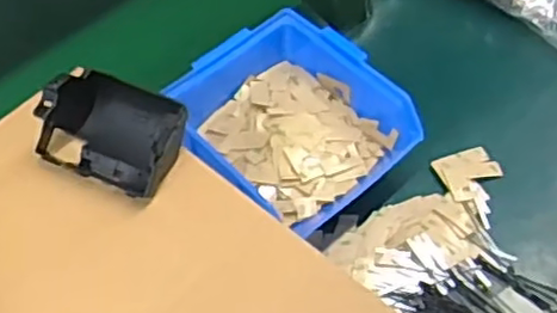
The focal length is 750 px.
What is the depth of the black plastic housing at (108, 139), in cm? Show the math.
Edge pixels: (39, 100), (177, 157)
Actual span ~ 8.1 cm
Span in the image = sqrt((177 - 39)**2 + (157 - 100)**2) = 149 px
Depth = focal length * actual span / span in the image = 750 * 8.1 / 149 = 40.8 cm
